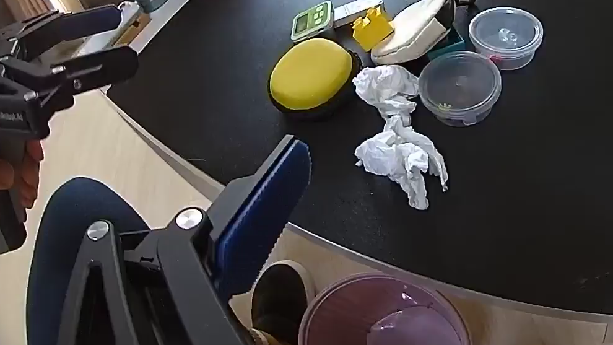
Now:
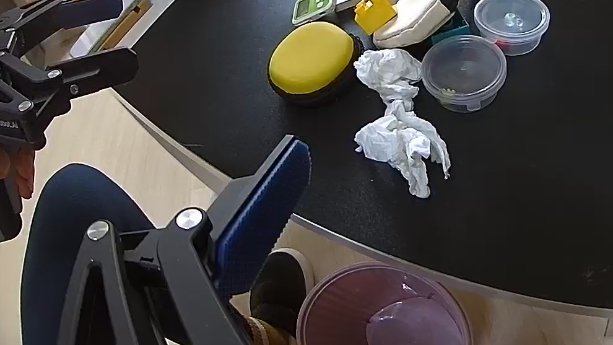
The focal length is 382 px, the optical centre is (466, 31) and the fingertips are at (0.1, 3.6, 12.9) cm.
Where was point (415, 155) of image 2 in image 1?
[414, 169]
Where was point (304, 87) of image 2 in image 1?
[304, 103]
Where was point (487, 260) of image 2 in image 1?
[482, 268]
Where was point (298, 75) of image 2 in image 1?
[298, 92]
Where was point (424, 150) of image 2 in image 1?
[422, 164]
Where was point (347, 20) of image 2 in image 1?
[345, 37]
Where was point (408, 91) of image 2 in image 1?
[406, 106]
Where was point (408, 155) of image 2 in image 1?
[407, 169]
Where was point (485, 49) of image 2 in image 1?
[480, 65]
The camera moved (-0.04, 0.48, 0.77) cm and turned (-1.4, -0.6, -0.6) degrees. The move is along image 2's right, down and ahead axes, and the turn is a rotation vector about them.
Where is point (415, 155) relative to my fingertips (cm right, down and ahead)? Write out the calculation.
Match in image 1: (414, 169)
Lens distortion: small
With the camera's turn undone = (414, 169) rotated by (1.4, 0.6, 0.6) degrees = (417, 158)
Shift in y = 158 - 155 = 3 px, too small to triangulate
Depth ≈ 21.1 cm
Right of the camera ≈ -2.9 cm
Down from the camera ≈ 7.1 cm
From the fingertips = (right, down, depth) - fingertips = (-2.9, 7.1, 21.1) - (0.1, 3.6, 12.9) = (-3.0, 3.5, 8.2) cm
Between the fingers? no
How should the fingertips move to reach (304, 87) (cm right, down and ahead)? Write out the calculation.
Match in image 1: (304, 103)
Lens distortion: too large to triangulate
Depth ≈ 26.3 cm
Right of the camera ≈ -11.9 cm
Down from the camera ≈ 4.1 cm
From the fingertips = (right, down, depth) - fingertips = (-11.9, 4.1, 26.3) - (0.1, 3.6, 12.9) = (-12.0, 0.5, 13.4) cm
Between the fingers? no
